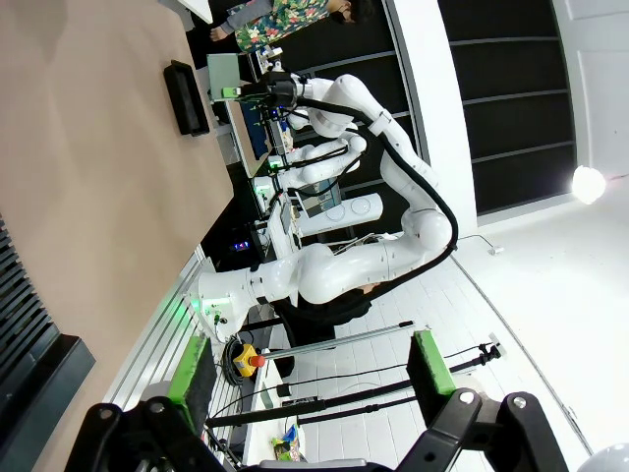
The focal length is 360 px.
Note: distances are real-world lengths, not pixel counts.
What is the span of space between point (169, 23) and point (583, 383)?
3320mm

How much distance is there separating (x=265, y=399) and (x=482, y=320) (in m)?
2.798

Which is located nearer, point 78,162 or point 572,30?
point 78,162

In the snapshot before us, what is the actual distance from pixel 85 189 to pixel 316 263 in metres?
0.626

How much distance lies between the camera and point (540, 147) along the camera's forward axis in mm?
4673

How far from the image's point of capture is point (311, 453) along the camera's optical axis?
250.5cm

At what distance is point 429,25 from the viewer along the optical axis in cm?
386.4

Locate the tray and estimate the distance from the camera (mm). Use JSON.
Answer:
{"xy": [186, 95], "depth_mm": 779}

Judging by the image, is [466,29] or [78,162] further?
[466,29]

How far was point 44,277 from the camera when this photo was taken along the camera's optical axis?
280mm

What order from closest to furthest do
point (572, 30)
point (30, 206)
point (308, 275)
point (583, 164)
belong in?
1. point (30, 206)
2. point (308, 275)
3. point (572, 30)
4. point (583, 164)

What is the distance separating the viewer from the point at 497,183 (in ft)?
16.052

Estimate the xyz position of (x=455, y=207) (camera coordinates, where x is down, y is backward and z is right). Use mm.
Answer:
(-478, -4804, 2028)

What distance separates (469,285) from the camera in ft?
12.551

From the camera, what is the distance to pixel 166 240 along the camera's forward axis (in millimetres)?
577

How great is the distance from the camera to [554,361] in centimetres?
241.0

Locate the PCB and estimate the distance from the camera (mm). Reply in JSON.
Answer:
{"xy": [223, 72], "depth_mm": 745}

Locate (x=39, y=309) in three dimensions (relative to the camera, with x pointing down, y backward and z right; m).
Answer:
(0.059, -0.242, -0.240)

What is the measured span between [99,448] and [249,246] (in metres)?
2.500
